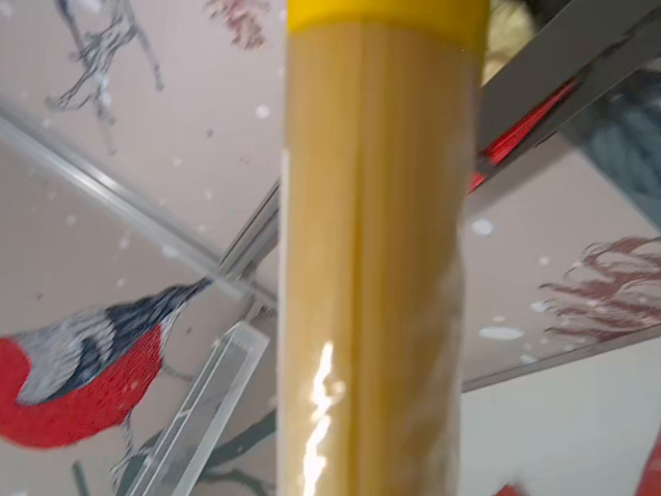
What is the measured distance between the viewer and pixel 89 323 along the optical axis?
822 millimetres

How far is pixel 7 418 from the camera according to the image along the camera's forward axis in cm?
73.8

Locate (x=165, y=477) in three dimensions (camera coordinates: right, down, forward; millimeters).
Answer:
(-224, 297, 746)

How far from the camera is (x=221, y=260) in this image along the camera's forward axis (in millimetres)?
910

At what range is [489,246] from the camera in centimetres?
67.1

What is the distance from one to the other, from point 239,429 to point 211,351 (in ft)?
0.412

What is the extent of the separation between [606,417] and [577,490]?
8.3 centimetres

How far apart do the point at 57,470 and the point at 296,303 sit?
81.8cm

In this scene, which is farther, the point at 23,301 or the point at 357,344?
the point at 23,301

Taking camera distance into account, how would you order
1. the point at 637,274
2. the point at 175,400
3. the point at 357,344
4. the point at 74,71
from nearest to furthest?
1. the point at 357,344
2. the point at 637,274
3. the point at 74,71
4. the point at 175,400

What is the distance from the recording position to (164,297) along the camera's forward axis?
0.883 metres

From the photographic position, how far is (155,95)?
720 millimetres

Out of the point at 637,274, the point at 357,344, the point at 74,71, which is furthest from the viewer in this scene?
the point at 74,71

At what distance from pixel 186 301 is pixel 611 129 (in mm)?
656

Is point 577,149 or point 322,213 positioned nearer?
point 322,213

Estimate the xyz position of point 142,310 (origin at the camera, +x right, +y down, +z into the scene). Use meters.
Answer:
(-0.289, 0.093, 0.861)

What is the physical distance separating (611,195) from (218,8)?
44.3 centimetres

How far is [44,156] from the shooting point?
86.9 centimetres

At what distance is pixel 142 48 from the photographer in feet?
2.206

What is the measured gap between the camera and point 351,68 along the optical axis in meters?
0.057

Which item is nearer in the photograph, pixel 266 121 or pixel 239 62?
pixel 239 62

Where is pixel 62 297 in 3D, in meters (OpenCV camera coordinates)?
(-0.389, 0.070, 0.820)

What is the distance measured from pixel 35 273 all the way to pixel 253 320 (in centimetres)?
32.8
